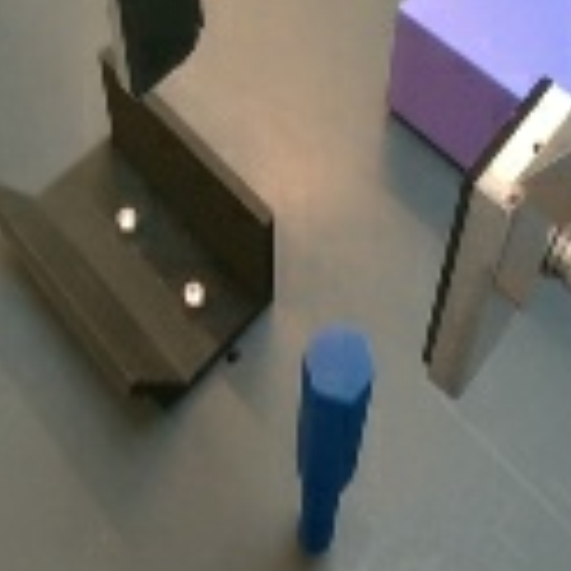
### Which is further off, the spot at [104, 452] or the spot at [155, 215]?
spot at [155, 215]

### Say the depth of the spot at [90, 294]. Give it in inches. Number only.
13.1

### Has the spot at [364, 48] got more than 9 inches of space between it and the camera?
Yes

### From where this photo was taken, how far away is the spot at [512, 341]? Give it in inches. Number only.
14.0

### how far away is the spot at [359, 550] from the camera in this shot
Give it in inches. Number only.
12.0

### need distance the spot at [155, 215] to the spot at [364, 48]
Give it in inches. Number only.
6.2

